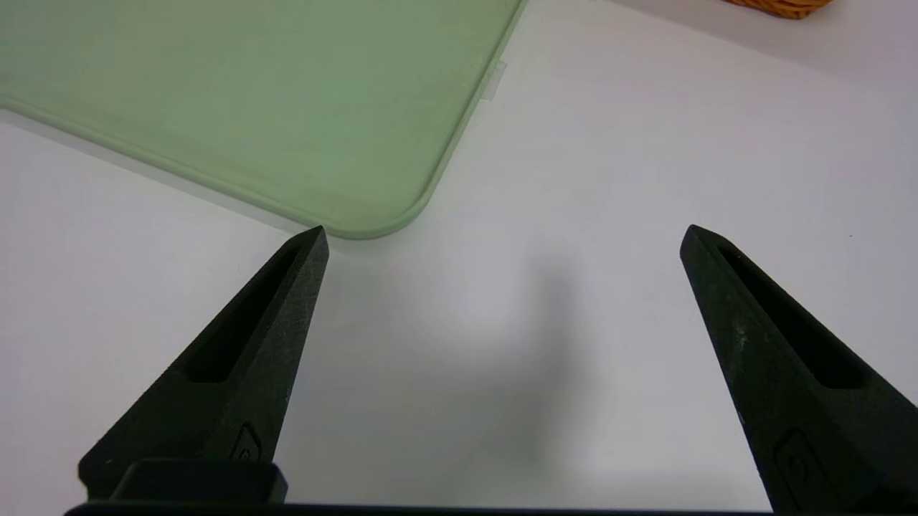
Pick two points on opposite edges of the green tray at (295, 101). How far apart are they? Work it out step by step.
Actual span ~ 20.3 cm
Edge pixels: (37, 119), (467, 119)
Apparent span = 467 - 37 = 430 px
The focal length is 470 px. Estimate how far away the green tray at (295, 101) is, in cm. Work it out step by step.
Distance = focal length * actual span / apparent span = 470 * 20.3 / 430 = 22.2 cm
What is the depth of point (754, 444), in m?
0.086
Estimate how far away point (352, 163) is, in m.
0.222
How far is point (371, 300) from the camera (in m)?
0.195
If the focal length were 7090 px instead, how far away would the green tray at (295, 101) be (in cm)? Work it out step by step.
Distance = focal length * actual span / apparent span = 7090 * 20.3 / 430 = 334.7 cm
